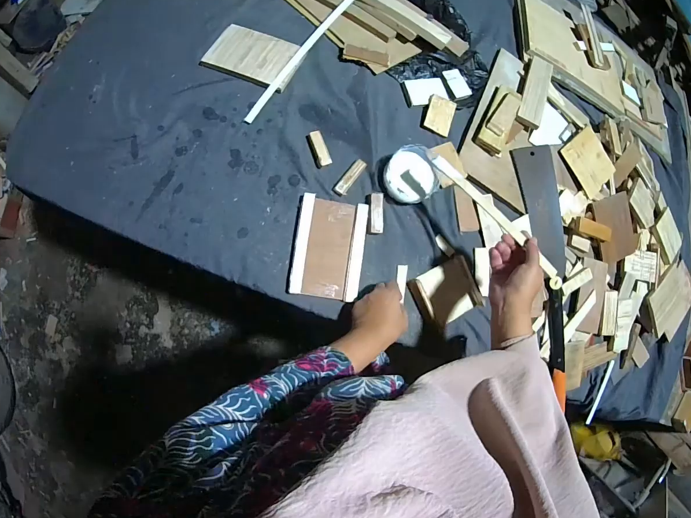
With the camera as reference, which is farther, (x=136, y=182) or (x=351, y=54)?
(x=351, y=54)

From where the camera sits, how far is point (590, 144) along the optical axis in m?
0.595

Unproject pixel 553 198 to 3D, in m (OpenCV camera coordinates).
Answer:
(0.392, -0.121, 0.586)

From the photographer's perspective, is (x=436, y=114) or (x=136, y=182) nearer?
(x=136, y=182)

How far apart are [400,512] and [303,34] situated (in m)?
0.700

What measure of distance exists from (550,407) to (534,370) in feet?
0.177

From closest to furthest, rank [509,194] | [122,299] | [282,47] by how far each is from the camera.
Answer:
[282,47] → [509,194] → [122,299]

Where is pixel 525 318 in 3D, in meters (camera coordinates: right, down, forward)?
(0.226, 0.073, 0.402)

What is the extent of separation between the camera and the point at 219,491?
18.6 centimetres

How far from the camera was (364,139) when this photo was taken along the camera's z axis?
0.576 meters

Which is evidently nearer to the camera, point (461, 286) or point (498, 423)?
point (498, 423)

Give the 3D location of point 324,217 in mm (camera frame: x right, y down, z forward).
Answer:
(-33, -65, 554)

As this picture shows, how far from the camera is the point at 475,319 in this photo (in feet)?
1.932

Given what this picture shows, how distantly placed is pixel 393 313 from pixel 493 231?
256mm

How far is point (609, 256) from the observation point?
2.065ft

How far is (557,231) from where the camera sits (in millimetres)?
585

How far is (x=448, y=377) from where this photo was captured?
0.374 m

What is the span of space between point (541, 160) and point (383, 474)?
0.621 meters

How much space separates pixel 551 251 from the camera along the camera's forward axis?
1.936ft

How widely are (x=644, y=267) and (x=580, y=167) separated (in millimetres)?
303

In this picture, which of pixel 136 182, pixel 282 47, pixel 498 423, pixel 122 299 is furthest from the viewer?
pixel 122 299

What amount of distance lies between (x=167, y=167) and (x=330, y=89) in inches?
12.13

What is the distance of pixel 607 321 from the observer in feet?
2.028
